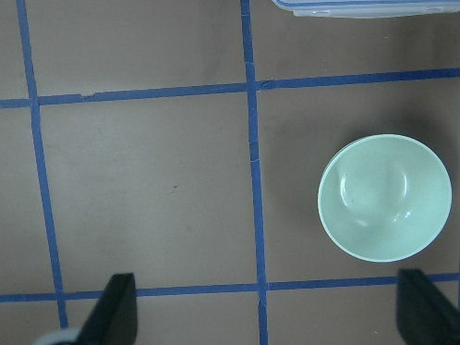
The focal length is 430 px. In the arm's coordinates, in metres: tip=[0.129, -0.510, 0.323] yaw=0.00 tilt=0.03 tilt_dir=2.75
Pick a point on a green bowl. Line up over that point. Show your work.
Green bowl: pixel (385, 198)
Going straight down, the gripper lands at: (251, 148)
Gap right in the image: about 0.149 m
Gap up in the image: about -0.059 m
Image right, in the arm's axes = (cos(yaw), sin(yaw)) = (cos(0.00), sin(0.00)) = (1.000, 0.000)
Image up, in the arm's axes = (-sin(yaw), cos(yaw)) = (0.000, 1.000)
Move = gap right * image right + gap up * image up = 0.149 * (1.000, 0.000) + (-0.059) * (0.000, 1.000) = (0.149, -0.059) m
New position = tip + move = (0.129, -0.510) + (0.149, -0.059) = (0.278, -0.569) m
Distance to move = sqrt(0.149^2 + (-0.059)^2) = 0.160 m
Lined up before moving (within 0.02 m)? 0.160 >= 0.02, so no
